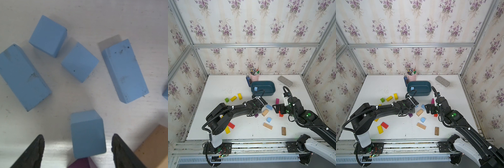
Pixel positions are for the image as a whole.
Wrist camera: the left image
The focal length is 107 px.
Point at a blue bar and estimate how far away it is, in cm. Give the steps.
Position in the image: (20, 77)
Opposite edges: (3, 51), (40, 102)
Size in pixels = sqrt((40 - 3)^2 + (102 - 51)^2) = 63 px
True size ≈ 6.0 cm
Distance from the camera = focal length * true size / size in pixels = 107 * 6.0 / 63 = 10.2 cm
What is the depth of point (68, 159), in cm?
12.2
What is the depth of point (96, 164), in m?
0.124
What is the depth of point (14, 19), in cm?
12.1
